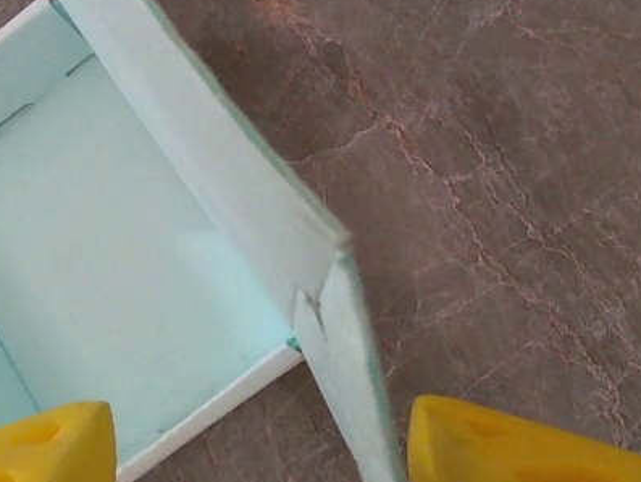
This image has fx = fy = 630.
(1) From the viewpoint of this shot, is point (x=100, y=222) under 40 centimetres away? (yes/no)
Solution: Yes.
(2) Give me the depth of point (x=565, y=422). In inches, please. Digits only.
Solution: 8.6
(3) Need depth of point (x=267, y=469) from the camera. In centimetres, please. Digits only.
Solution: 22.7
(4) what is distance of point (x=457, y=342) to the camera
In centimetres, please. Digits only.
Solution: 22.5
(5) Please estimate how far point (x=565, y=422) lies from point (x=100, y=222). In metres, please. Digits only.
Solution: 0.179
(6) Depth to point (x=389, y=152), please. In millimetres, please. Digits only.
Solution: 233
